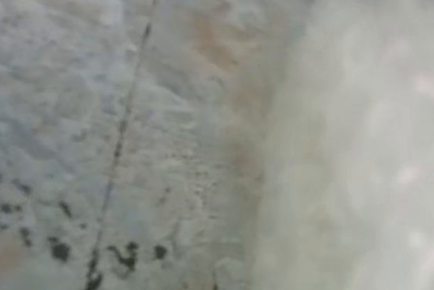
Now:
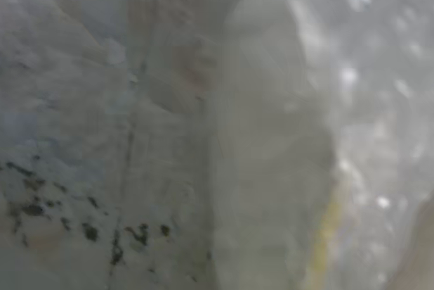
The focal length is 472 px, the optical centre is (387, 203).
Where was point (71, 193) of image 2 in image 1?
[36, 196]
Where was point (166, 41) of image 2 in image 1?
out of view
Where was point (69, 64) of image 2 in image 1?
[45, 19]
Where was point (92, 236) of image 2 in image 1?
[61, 255]
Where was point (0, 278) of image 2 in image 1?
out of view
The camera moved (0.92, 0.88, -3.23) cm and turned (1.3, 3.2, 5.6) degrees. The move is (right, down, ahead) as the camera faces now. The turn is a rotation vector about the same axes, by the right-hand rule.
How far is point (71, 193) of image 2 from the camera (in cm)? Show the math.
In image 1: (36, 196)
Lens distortion: small
Corrected for the turn = (36, 196) rotated by (-1.3, -3.2, -5.6) degrees = (-5, 244)
Disparity in x = -5 - 71 = -76 px
Pixels from centre = -5 - 387 = -392 px
Depth = (focal length * move right - pixels from centre * move ahead) / disparity = (472 * 0.92 - (-392) * (-3.23)) / (-76) = (434.24 - 1266.16) / (-76) = -831.92 / (-76) = 10.9 cm
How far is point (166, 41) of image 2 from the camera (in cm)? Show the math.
In image 1: out of view, so can't triangulate
Estimated depth ≈ 11.6 cm
